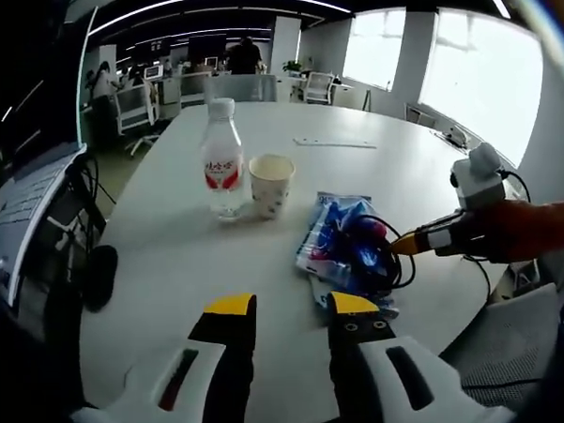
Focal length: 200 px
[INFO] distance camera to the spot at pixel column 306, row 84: 271.6 cm
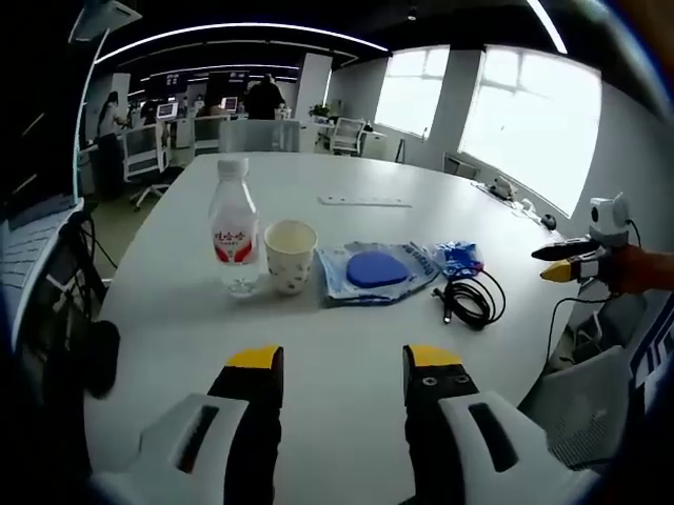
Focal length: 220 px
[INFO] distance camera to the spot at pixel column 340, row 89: 515.8 cm
